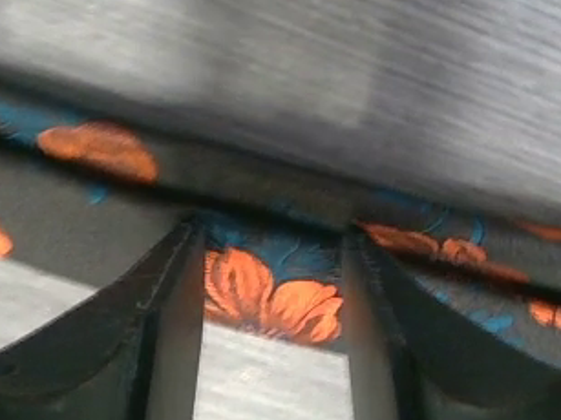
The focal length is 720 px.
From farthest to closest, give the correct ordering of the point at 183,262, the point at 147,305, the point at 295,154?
the point at 295,154
the point at 183,262
the point at 147,305

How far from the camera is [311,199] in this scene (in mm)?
142

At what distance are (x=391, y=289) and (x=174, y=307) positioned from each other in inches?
1.24

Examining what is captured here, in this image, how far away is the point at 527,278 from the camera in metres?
0.146

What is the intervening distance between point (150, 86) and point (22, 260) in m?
0.055

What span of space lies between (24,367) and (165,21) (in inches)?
2.63

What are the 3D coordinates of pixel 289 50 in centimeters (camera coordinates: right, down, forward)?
(0.2, -2.8, 12.2)

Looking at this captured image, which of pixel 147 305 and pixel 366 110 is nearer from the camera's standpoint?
pixel 147 305

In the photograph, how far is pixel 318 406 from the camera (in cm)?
21.3

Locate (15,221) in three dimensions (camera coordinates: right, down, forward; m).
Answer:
(-0.056, 0.002, 0.151)

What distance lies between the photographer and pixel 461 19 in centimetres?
11.3

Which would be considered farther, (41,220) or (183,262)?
(41,220)

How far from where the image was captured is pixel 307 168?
142mm

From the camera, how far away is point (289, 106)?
131mm

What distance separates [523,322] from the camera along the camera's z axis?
15.1 centimetres

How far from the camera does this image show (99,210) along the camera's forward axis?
14.7 cm

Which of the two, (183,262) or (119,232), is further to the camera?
(119,232)

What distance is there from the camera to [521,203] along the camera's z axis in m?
0.142

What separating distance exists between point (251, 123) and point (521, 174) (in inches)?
2.07

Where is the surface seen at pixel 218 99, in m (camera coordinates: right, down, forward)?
(-0.011, -0.021, 0.132)

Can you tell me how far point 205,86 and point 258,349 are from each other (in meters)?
0.088

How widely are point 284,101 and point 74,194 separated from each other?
0.048m

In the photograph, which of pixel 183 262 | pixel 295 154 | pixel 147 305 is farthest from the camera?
pixel 295 154
